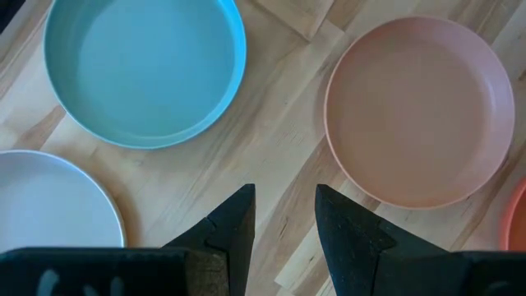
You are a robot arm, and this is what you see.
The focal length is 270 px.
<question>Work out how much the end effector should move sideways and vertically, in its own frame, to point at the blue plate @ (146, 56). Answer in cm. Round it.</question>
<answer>The sideways and vertical offset from the gripper's axis to the blue plate @ (146, 56) is 13 centimeters to the left and 5 centimeters up.</answer>
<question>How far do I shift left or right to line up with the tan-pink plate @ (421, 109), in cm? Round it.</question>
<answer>Estimate: 15 centimeters to the right.</answer>
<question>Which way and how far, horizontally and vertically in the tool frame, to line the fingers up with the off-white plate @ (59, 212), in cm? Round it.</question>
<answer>The gripper should go 22 centimeters to the left and 9 centimeters down.</answer>
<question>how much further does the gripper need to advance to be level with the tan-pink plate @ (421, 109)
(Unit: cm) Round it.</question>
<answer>Looks like 17 centimeters.</answer>
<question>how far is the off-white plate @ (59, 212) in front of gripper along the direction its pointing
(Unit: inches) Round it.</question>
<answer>Still 5 inches.</answer>
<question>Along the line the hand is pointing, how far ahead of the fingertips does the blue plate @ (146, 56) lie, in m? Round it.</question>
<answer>Something like 0.18 meters.</answer>
